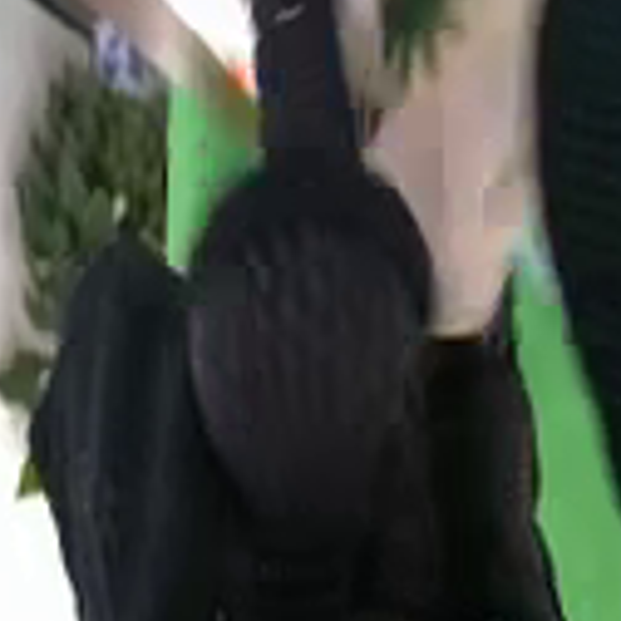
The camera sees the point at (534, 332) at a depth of 42.4 inches.
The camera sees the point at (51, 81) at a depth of 110.5 inches.
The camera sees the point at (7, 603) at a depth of 107.4 inches.
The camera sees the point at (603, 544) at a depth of 41.2 inches.
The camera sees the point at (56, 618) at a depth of 119.1 inches.
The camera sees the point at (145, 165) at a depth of 110.1 inches.
